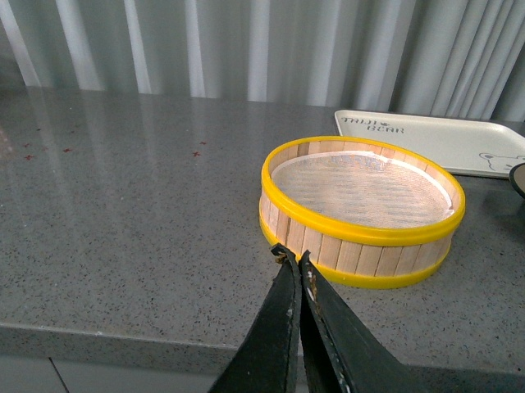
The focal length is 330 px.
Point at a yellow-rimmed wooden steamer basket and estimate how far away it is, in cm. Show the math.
Location: (381, 249)
Edge pixels: (262, 193), (453, 231)
Span in pixels = √((453 − 262)² + (231 − 193)²) = 195 px
Actual span ≈ 18.2 cm
Depth = focal length × actual span / span in pixels = 330 × 18.2 / 195 = 30.8 cm
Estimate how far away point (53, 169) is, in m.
0.471
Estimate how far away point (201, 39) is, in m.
0.724
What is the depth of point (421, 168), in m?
0.412
